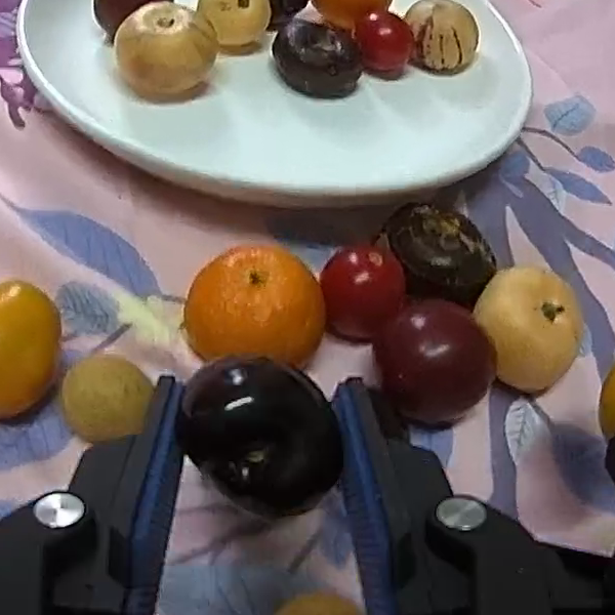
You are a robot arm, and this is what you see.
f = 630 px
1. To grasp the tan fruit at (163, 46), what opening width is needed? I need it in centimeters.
That'd be about 4.4 centimetres.
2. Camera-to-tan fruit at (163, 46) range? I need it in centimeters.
Estimated at 26.2 centimetres.
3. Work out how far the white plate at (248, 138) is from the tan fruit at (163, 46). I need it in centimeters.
Around 5.5 centimetres, point to point.
